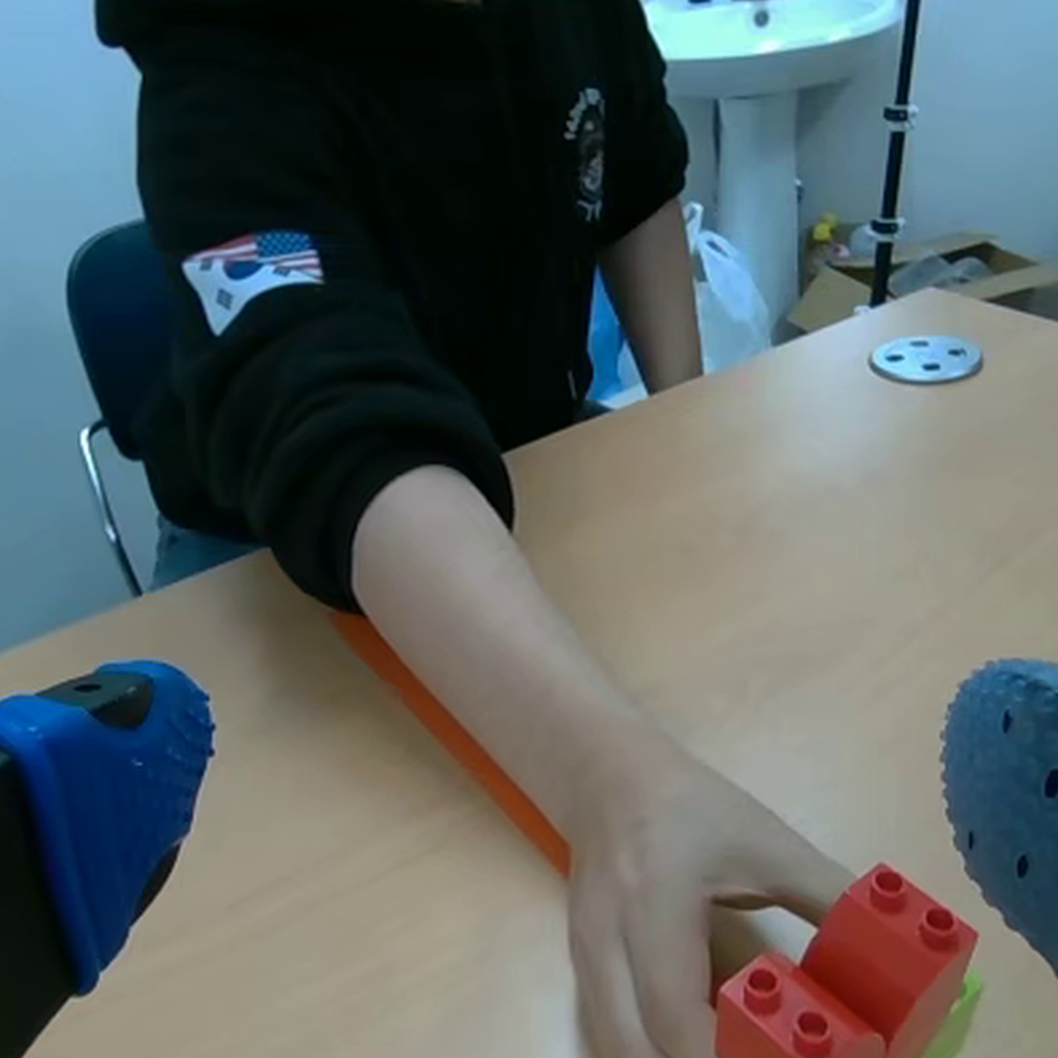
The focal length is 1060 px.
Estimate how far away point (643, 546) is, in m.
0.61
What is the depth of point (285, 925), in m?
0.41
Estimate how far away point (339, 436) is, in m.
0.48
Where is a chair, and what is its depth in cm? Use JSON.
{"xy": [114, 318], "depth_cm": 88.0}
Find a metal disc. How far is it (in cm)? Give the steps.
Location: (925, 355)
Opposite edges: (871, 361), (981, 361)
Span in pixels = 981 − 871 = 110 px
True span ≈ 7.4 cm
Depth = focal length × true span ÷ span in pixels = 1060 × 7.4 ÷ 110 = 71.3 cm
